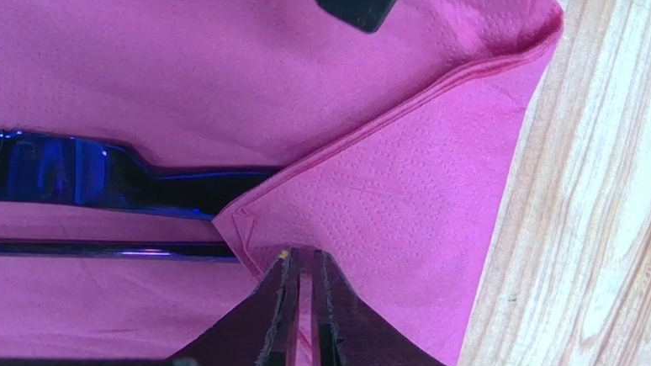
Input: Estimate depth: the napkin at column 394, row 193. (in millimeters)
Output: 154 mm
Input: Please tell me the depth of the knife at column 14, row 163 as seen from the camera. (in millimeters)
Output: 141 mm
Input: distance camera the spot at pixel column 325, row 51
(in millimeters)
Output: 145 mm
Input: I'd like the distance from the camera to the spot at pixel column 496, row 273. (in millimeters)
Output: 168 mm
Input: Between the spot at pixel column 230, row 114 and the napkin at column 394, row 193, how far is it? (in millimeters)
Output: 50 mm
